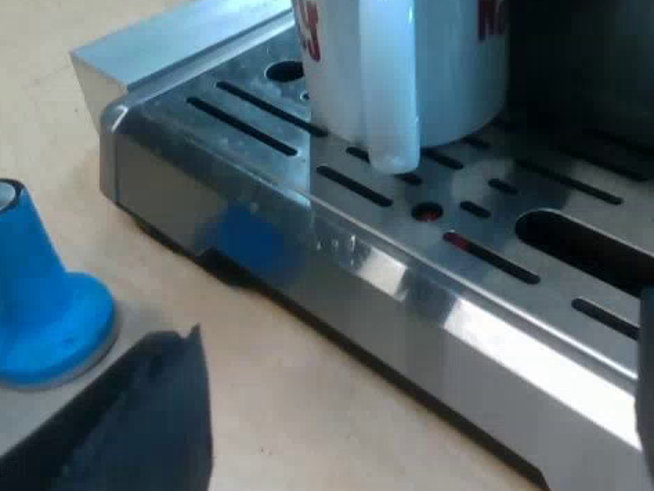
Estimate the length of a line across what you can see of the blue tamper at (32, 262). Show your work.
Actual size ≈ 7.3 cm
Edge pixels: (19, 183), (54, 383)
Size in pixels = √((54 - 19)² + (383 - 183)²) = 203 px
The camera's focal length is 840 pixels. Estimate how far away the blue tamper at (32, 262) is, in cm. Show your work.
Distance = focal length × actual size / size in pixels = 840 × 7.3 / 203 = 30.2 cm
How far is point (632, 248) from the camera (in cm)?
26.6
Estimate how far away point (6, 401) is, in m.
0.302
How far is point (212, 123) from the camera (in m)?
0.338
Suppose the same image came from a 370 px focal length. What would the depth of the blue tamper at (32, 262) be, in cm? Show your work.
Distance = focal length × actual size / size in pixels = 370 × 7.3 / 203 = 13.3 cm
